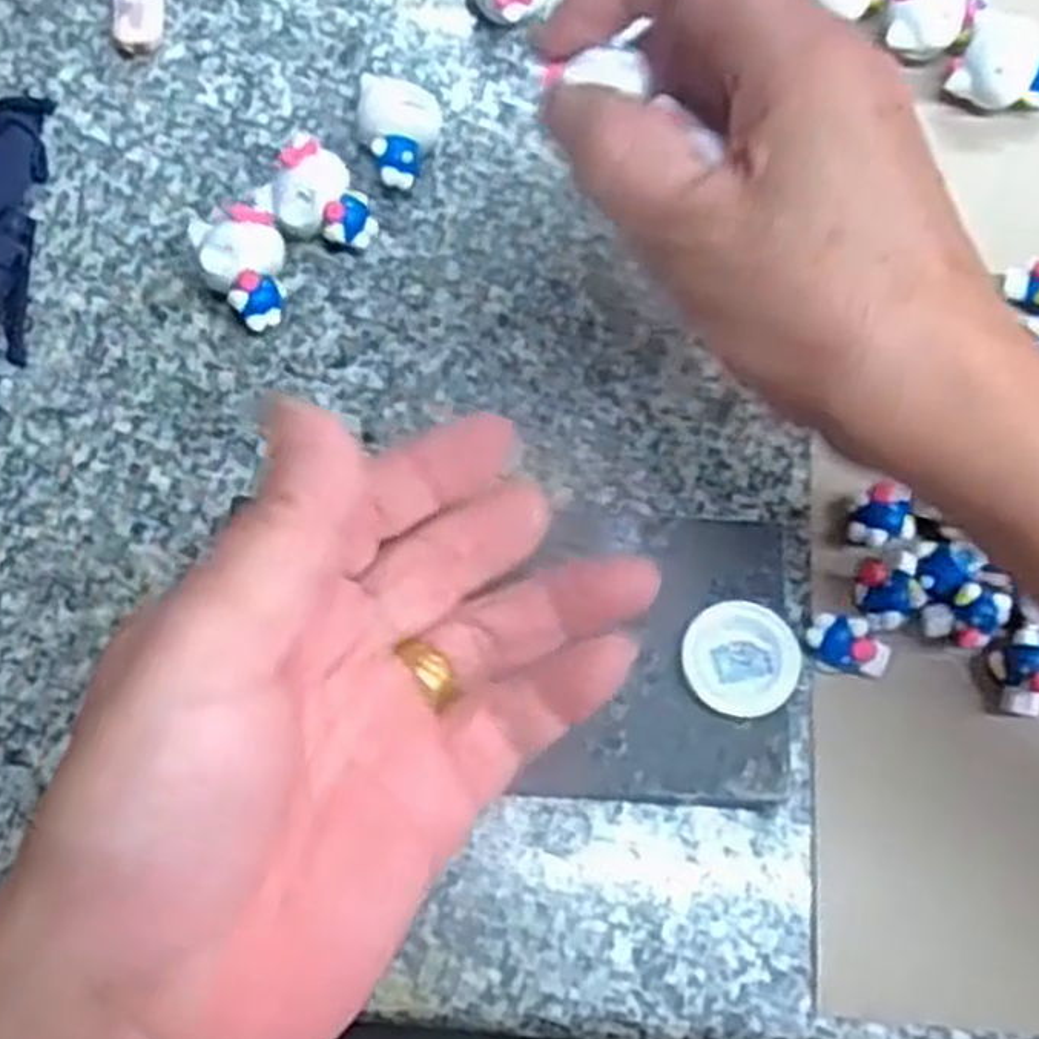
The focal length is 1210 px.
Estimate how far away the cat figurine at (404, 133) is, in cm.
37.0
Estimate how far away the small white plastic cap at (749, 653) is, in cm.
30.9
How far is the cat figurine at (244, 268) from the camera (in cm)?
35.8
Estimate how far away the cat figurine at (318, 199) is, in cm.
36.3
